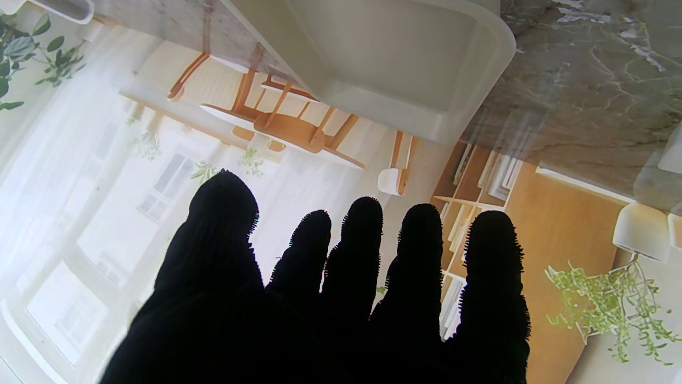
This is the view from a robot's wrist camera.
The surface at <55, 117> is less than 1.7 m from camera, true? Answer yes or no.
Yes.

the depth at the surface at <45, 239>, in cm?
66.8 cm.

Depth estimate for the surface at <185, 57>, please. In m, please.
0.699 m.

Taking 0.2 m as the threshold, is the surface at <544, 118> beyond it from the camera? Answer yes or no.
Yes.

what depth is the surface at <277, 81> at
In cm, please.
63.9 cm.

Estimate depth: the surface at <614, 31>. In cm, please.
16.8 cm.

